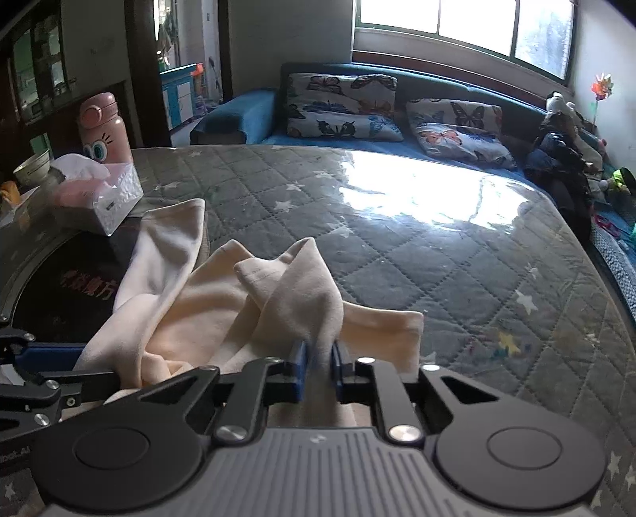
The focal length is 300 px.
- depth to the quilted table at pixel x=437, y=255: 26.9 cm
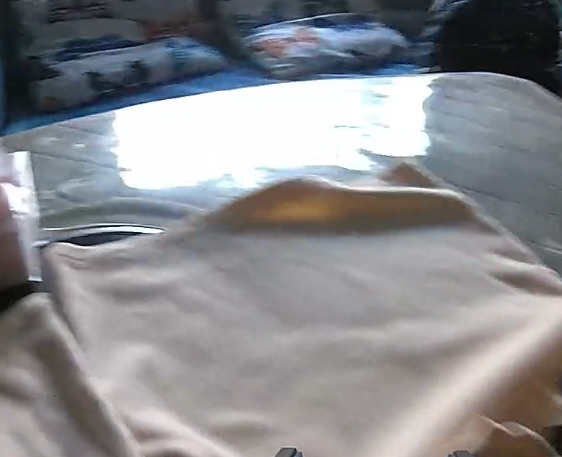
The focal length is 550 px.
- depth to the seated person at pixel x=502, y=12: 171.3 cm
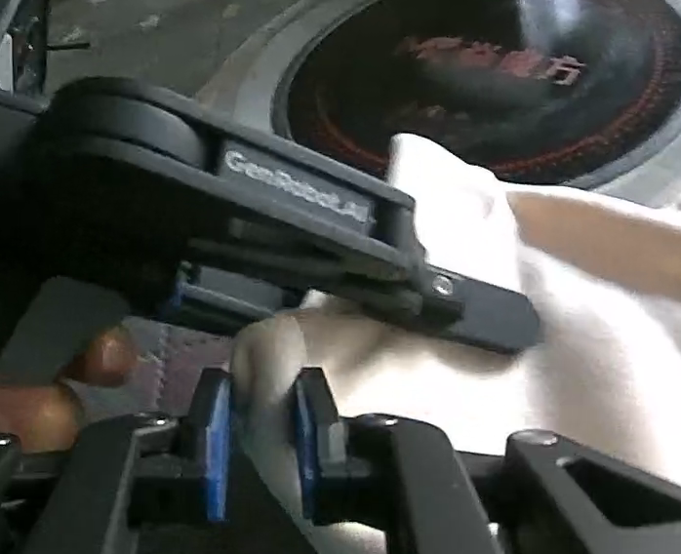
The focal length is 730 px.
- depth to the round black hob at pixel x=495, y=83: 36.2 cm
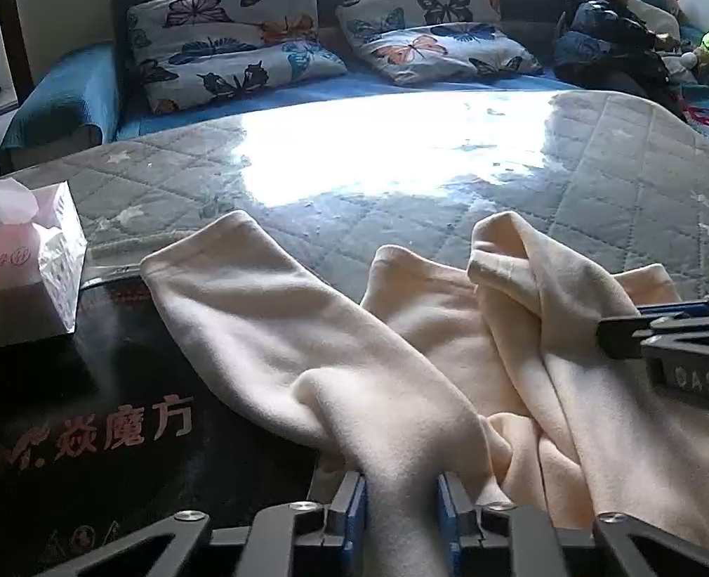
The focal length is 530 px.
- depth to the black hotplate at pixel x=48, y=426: 22.8 cm
